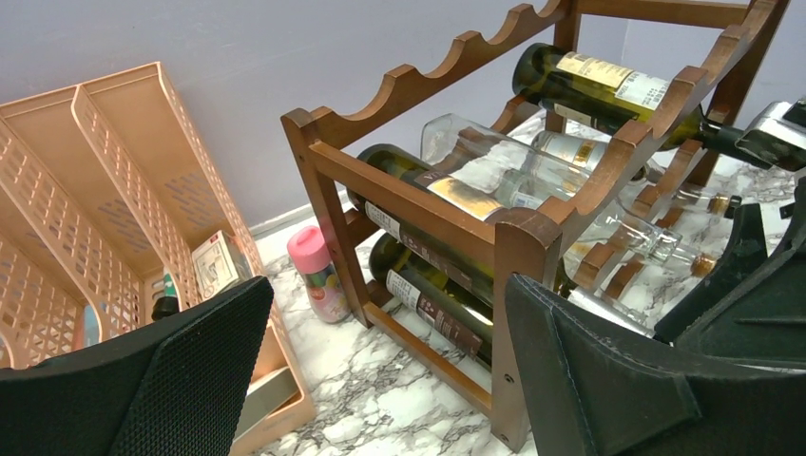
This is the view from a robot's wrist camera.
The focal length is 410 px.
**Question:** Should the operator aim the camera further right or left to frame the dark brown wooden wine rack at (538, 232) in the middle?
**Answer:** right

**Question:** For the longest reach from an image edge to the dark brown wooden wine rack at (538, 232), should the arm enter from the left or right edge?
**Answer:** left

